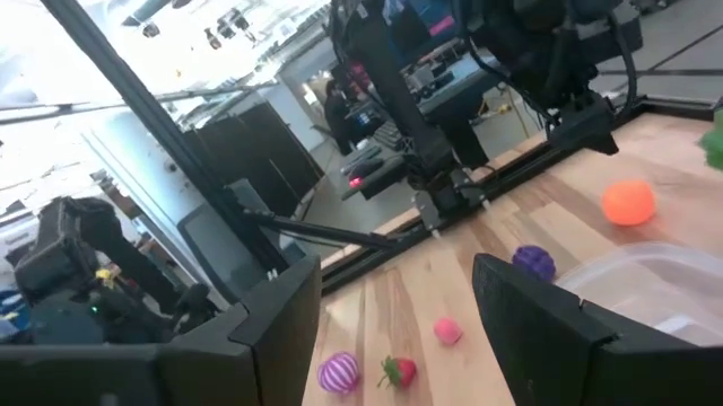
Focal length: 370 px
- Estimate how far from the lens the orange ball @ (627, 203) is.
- Around 42.5 cm
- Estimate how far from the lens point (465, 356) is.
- Around 42.1 cm
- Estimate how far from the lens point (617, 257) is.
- Around 35.8 cm
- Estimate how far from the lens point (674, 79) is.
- Around 250.5 cm
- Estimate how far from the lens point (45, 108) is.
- Around 297.8 cm
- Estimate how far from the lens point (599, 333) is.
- Around 6.0 cm
